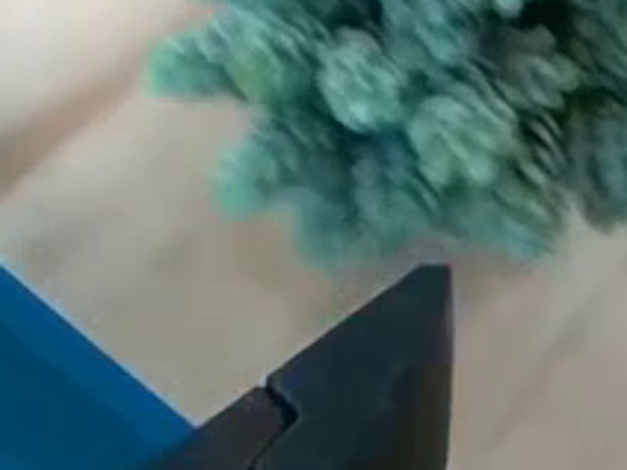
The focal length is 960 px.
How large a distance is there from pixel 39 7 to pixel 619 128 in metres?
0.19

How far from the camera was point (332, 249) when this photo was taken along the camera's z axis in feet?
0.76

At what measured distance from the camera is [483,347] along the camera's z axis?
0.997ft

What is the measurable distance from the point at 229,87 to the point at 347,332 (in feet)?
0.44

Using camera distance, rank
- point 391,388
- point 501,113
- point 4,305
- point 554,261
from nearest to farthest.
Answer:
1. point 391,388
2. point 501,113
3. point 4,305
4. point 554,261

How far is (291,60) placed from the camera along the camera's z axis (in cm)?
20.1

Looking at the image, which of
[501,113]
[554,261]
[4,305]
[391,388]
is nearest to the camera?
[391,388]

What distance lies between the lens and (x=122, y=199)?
308 mm

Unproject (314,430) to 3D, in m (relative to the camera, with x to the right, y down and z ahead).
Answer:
(0.000, 0.014, 0.071)

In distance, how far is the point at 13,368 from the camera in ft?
0.96

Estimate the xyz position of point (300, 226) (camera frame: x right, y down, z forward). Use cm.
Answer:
(-0.2, -0.2, 23.3)

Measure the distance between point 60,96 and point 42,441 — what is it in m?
0.10

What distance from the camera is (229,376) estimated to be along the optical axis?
0.30 metres

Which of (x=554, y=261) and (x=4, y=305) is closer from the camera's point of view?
(x=4, y=305)

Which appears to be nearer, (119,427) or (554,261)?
(119,427)

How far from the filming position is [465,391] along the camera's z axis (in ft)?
0.99

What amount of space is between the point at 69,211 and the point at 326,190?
0.11 metres

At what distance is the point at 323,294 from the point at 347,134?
0.10 m

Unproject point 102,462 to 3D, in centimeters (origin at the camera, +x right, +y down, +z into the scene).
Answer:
(-5.6, 6.2, 28.9)

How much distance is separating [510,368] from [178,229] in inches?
4.36

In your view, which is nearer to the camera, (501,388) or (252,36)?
(252,36)

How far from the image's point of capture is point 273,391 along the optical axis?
0.08 m

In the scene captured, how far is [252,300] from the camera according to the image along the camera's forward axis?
30.3cm
